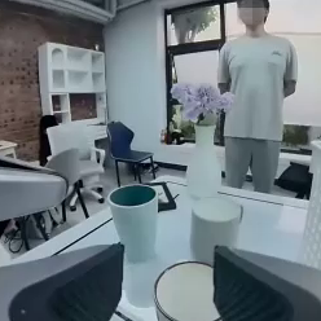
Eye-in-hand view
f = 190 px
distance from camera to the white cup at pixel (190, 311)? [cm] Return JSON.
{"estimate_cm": 14.0}
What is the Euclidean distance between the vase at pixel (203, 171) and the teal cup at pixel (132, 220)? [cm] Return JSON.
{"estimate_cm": 28.5}
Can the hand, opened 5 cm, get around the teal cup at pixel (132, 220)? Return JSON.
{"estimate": false}
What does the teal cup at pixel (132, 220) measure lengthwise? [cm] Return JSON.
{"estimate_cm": 13.6}
